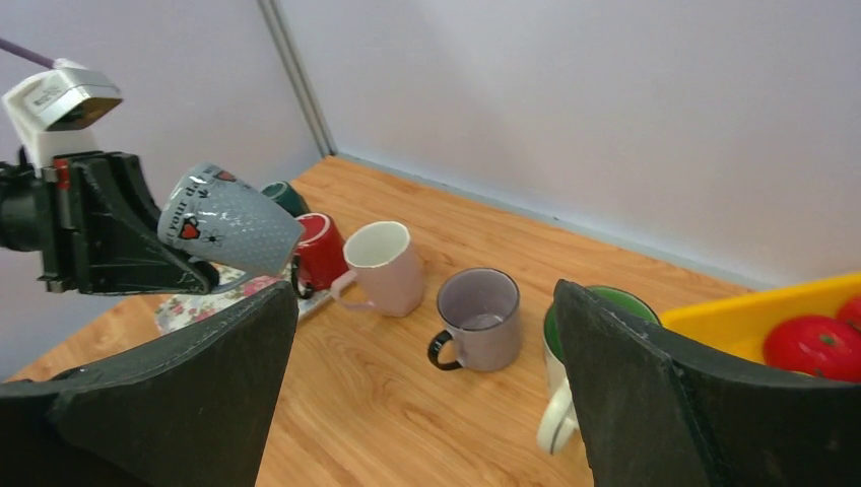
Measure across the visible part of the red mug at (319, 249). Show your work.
Physical span ≈ 11.3 cm
Edge pixels: (313, 213), (327, 288)
Span in the image = √((327 - 313)² + (288 - 213)²) = 76 px
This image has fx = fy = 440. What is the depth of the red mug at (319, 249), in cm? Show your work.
Depth = focal length × physical span / span in the image = 440 × 11.3 / 76 = 65.4 cm
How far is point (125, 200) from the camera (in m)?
0.334
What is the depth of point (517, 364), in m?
0.498
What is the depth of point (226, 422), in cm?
9.9
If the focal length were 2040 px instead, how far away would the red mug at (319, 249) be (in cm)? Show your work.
Depth = focal length × physical span / span in the image = 2040 × 11.3 / 76 = 303.3 cm
